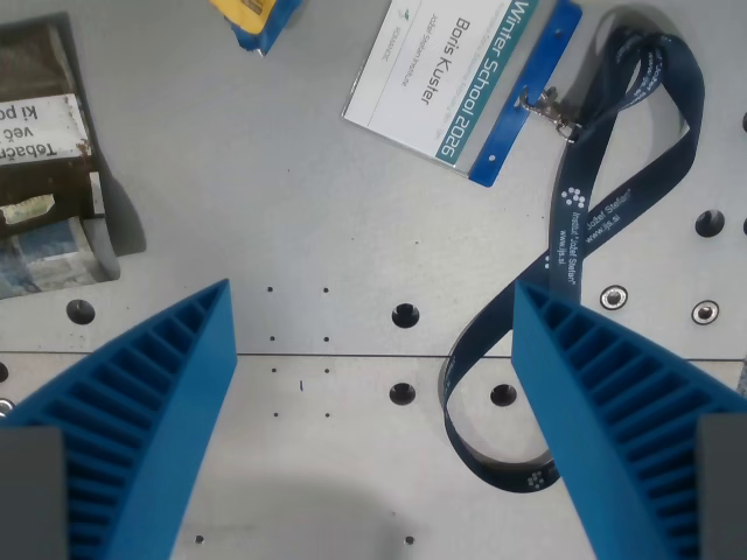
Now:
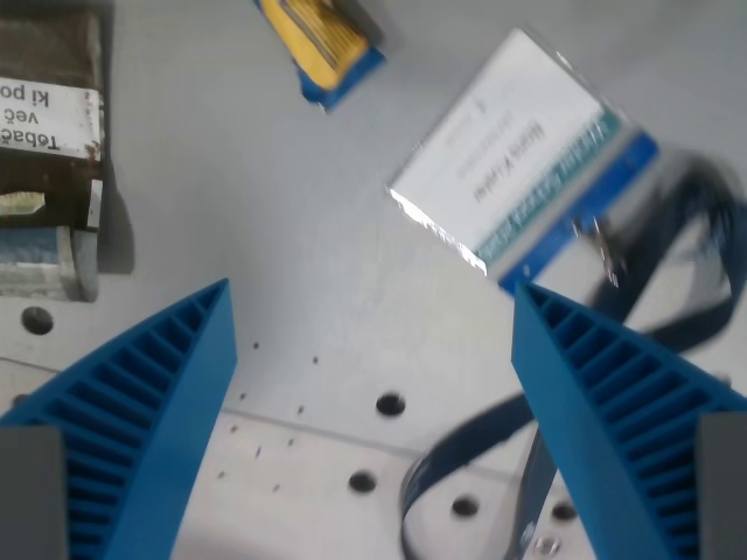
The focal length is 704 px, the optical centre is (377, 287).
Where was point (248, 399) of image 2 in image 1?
[277, 339]
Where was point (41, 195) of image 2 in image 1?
[50, 196]
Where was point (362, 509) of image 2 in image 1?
[408, 418]
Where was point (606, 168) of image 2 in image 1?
[536, 40]
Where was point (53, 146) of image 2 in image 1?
[50, 152]
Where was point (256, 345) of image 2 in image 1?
[270, 289]
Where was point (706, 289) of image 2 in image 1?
[669, 127]
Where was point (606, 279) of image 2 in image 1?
[567, 144]
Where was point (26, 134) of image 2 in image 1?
[26, 148]
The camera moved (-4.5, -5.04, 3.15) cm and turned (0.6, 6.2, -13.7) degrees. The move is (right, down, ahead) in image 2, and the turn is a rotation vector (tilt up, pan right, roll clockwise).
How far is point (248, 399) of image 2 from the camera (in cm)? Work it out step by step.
Same point in image 1: (277, 339)
Lens distortion: small
Without the rotation = (277, 339) rotated by (-0.6, -6.2, 13.7) degrees = (188, 313)
Parallax in y = 313 − 399 = -86 px
Pixels from centre = 313 − 287 = 26 px
Depth = (focal length × move down − pixels from centre × move ahead) / parallax = (704 × (-5.04) − 26 × 3.15) / (-86) = (-3548.16 − 81.9) / (-86) = -3630.06 / (-86) = 42.2 cm
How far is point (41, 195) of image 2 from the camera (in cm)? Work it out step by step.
Same point in image 1: (50, 196)
Lens distortion: small
Without the rotation = (50, 196) rotated by (-0.6, -6.2, 13.7) degrees = (-14, 110)
Parallax in y = 110 − 195 = -85 px
Pixels from centre = 110 − 287 = -177 px
Depth = (focal length × move down − pixels from centre × move ahead) / parallax = (704 × (-5.04) − (-177) × 3.15) / (-85) = (-3548.16 − (-557.55)) / (-85) = -2990.61 / (-85) = 35.2 cm
